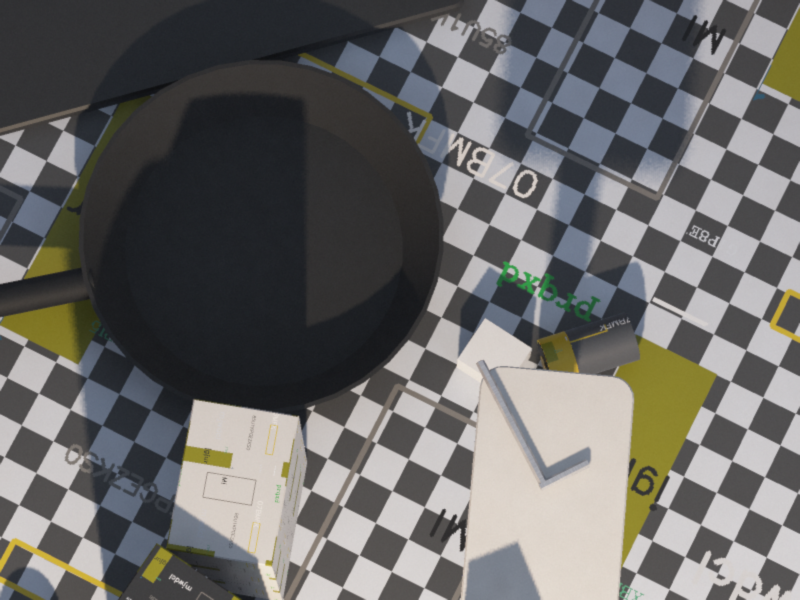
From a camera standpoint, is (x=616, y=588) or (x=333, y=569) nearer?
(x=616, y=588)

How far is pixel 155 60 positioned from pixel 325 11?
0.393ft

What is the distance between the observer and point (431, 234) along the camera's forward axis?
6.570ft

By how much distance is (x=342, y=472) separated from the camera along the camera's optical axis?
6.576 ft

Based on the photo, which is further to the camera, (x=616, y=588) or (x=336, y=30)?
(x=336, y=30)

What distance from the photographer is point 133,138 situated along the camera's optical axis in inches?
79.54

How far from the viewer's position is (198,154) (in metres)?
2.049

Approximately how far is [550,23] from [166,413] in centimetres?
37.3

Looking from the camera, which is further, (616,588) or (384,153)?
(384,153)

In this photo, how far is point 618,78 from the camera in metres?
2.065

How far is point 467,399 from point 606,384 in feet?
0.871

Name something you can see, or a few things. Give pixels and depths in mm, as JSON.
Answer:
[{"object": "pan", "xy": [255, 237], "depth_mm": 2036}, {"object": "box", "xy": [239, 497], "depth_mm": 1834}]

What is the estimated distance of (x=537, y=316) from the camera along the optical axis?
6.653ft

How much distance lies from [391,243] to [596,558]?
0.369 m

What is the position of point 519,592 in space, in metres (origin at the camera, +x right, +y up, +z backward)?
(0.068, -0.167, -1.734)

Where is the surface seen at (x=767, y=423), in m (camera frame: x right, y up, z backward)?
(0.243, -0.082, -2.011)

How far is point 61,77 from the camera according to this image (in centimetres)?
205.3

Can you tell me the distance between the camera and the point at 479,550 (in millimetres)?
1739
